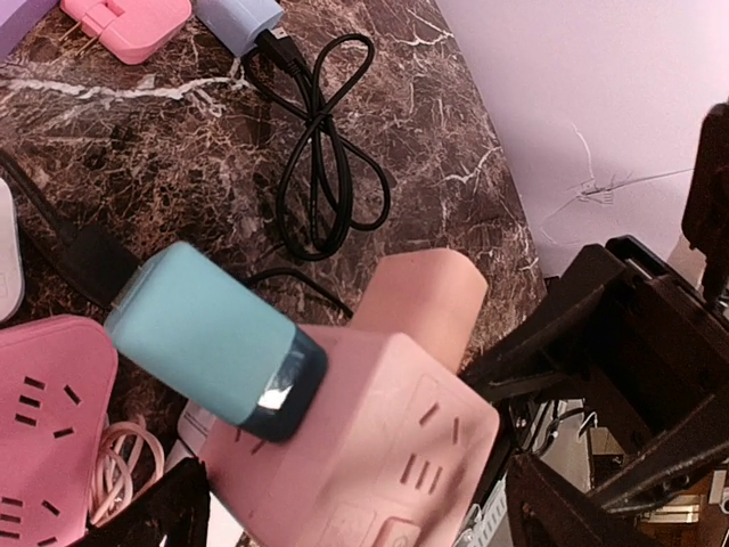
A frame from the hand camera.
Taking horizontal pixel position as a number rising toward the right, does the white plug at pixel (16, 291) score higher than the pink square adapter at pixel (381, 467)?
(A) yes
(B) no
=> B
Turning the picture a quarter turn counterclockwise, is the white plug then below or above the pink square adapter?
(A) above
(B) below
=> B
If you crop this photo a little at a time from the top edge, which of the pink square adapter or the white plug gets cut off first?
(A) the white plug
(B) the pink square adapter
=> A
